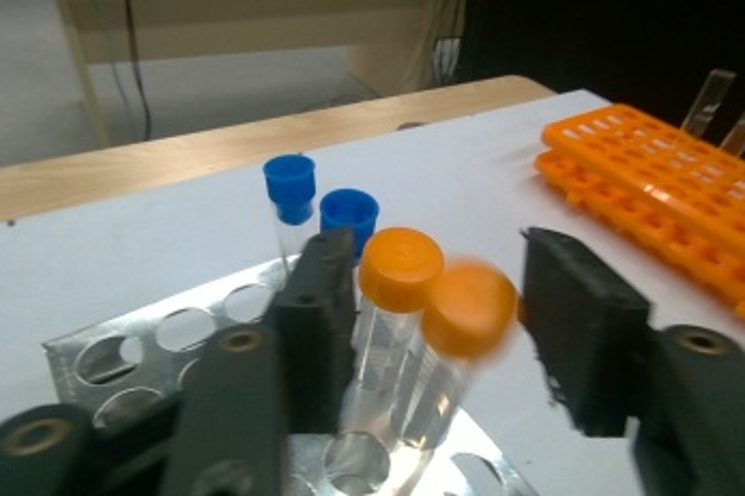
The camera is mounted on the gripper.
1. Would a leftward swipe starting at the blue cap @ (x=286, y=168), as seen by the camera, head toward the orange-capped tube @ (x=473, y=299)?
no
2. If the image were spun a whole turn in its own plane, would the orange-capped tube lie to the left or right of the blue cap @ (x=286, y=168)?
right
